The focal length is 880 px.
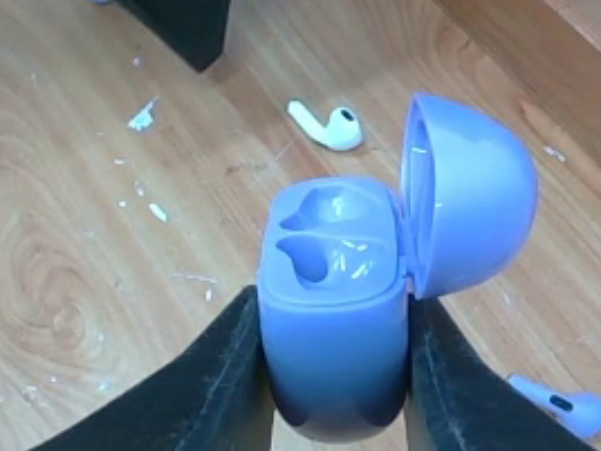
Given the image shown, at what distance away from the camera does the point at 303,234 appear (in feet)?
0.411

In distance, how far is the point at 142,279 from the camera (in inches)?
12.15

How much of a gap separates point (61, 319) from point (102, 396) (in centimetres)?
3.1

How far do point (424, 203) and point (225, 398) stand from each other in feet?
0.127

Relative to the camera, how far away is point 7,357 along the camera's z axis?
11.62 inches

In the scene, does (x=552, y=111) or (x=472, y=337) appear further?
(x=552, y=111)

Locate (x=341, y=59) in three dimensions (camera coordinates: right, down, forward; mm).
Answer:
(18, -68, 355)

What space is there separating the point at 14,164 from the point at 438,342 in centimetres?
24.9

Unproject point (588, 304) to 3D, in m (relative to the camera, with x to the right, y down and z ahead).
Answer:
(0.103, 0.028, 0.303)

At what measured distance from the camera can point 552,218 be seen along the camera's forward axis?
319 millimetres

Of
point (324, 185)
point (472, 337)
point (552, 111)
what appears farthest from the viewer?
point (552, 111)

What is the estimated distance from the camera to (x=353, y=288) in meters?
0.114

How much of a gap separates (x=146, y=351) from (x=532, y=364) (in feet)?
0.425

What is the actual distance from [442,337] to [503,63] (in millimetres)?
254

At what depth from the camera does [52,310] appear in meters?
0.303

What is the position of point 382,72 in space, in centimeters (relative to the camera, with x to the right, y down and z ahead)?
(3.4, -6.2, 35.1)

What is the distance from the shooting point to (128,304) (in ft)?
0.998

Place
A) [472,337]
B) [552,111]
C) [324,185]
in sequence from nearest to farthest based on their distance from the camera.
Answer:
[324,185], [472,337], [552,111]

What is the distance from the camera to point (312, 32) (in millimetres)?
361

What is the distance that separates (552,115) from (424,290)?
24.5 cm

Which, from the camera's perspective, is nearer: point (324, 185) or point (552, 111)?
point (324, 185)

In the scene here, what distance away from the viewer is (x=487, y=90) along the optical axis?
1.140ft
